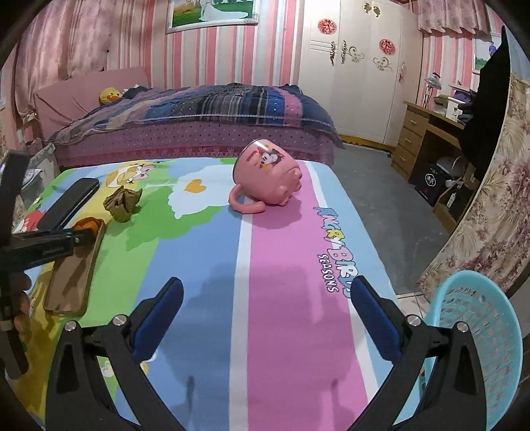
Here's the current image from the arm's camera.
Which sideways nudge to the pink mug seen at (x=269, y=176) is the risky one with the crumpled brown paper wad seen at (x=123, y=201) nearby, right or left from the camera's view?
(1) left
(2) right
(1) left
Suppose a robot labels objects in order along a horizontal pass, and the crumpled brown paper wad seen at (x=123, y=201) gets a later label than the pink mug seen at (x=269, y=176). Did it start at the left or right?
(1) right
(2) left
(1) right
